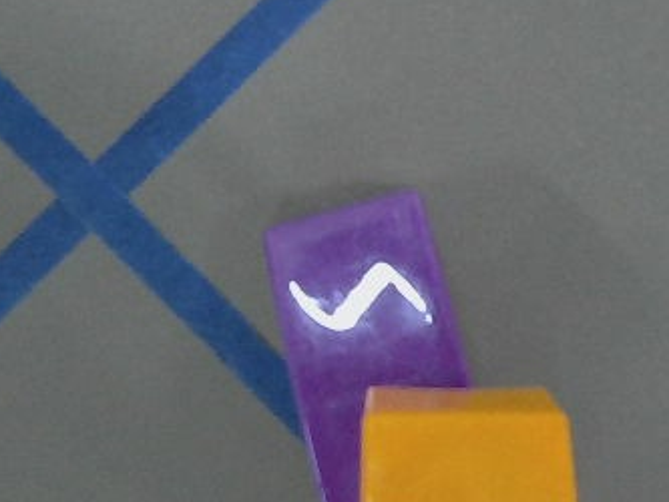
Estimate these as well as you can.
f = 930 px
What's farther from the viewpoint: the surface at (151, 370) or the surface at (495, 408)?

surface at (151, 370)

